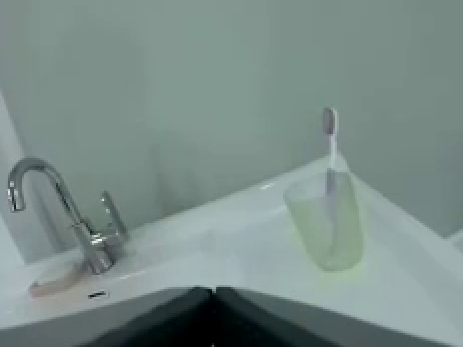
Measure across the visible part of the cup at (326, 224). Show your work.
Actual size ≈ 6.9 cm
Opposite edges: (300, 233), (359, 214)
Apparent size = √((359 − 300)² + (233 − 214)²) = 62 px
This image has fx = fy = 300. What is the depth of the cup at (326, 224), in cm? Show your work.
Depth = focal length × actual size ÷ apparent size = 300 × 6.9 ÷ 62 = 33.4 cm
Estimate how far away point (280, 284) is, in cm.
34.4
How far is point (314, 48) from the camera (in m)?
0.65
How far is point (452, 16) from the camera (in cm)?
59.7
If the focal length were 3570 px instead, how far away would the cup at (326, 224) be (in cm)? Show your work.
Depth = focal length × actual size ÷ apparent size = 3570 × 6.9 ÷ 62 = 397.3 cm
